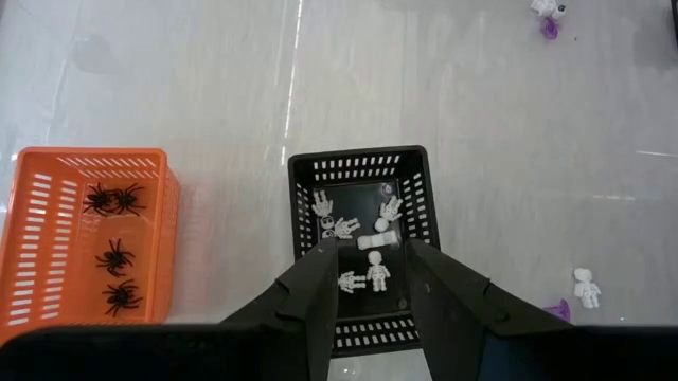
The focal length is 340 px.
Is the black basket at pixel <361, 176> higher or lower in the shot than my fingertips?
Higher.

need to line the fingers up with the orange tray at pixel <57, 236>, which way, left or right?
Left.

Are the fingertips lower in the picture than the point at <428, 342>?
No.

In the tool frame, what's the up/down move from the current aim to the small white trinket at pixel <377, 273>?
Down 11.2 centimetres.

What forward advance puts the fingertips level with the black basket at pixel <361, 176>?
Around 20.5 centimetres.

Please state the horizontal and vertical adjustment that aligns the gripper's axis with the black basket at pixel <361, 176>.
Right 0.7 centimetres / down 3.7 centimetres.

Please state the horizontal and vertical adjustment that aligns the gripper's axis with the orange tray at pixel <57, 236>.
Left 25.2 centimetres / down 7.7 centimetres.

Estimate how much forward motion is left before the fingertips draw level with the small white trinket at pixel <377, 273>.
Around 16.0 centimetres.

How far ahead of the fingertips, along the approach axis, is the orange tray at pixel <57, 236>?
Around 16.0 centimetres.

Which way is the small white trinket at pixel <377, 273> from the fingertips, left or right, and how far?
Right 2.0 centimetres.

